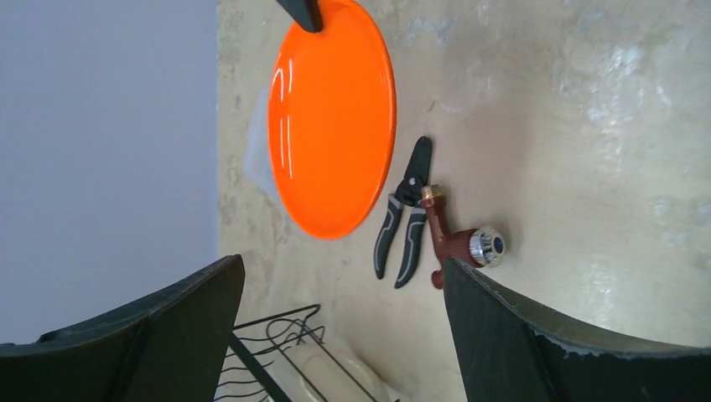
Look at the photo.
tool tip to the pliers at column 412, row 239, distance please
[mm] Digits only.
262
